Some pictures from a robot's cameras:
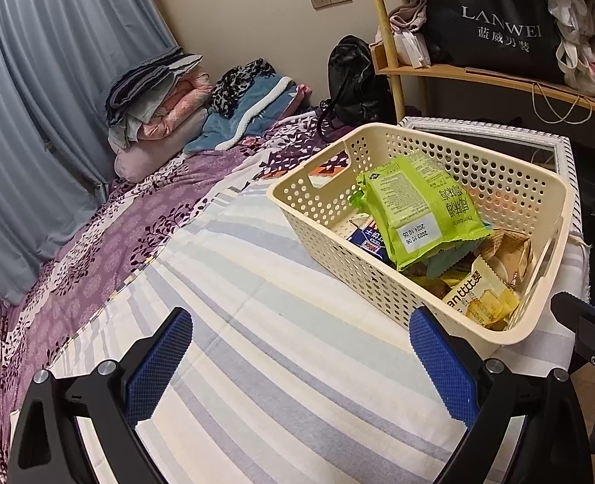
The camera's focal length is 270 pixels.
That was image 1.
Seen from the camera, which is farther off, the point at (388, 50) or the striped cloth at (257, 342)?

the point at (388, 50)

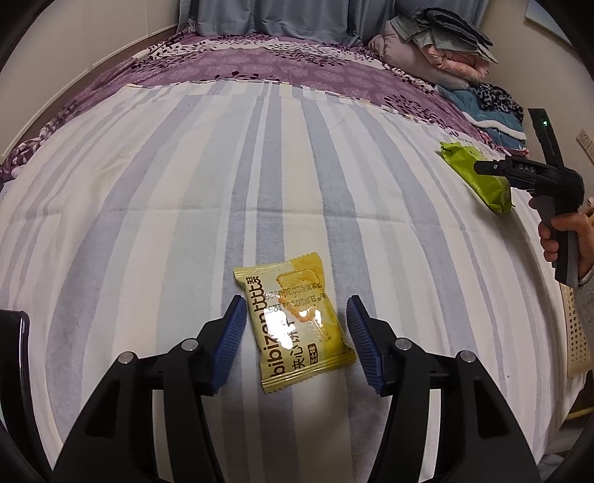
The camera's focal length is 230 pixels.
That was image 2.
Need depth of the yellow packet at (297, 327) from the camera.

11.8 centimetres

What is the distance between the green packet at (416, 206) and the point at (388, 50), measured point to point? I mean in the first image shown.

56.9 centimetres

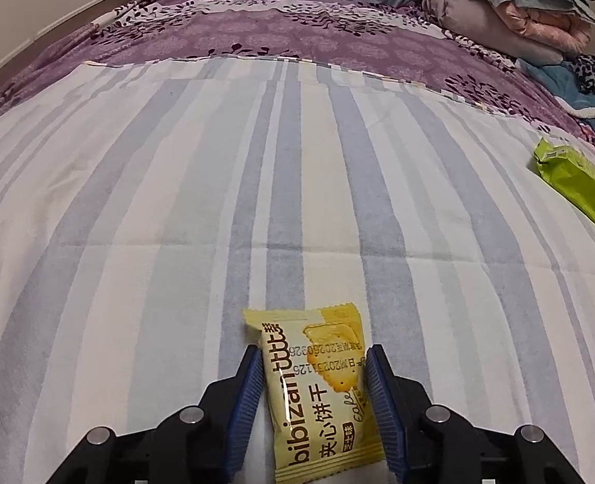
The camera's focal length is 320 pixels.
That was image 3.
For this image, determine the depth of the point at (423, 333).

14.6 centimetres

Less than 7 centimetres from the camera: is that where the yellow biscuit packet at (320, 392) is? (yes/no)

no

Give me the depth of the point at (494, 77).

73.2 centimetres

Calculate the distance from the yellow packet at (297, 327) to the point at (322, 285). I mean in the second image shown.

3.0 centimetres

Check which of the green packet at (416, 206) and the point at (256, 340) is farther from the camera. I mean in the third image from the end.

the point at (256, 340)

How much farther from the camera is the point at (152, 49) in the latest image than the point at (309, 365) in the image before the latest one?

45.2 centimetres

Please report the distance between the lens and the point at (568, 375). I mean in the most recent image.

13.1 centimetres

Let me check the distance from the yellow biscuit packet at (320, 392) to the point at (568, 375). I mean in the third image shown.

16.0 centimetres

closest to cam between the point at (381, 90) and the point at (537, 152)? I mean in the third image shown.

the point at (537, 152)

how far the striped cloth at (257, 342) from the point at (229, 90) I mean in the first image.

115.3 centimetres

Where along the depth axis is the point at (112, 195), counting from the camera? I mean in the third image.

19.0 centimetres

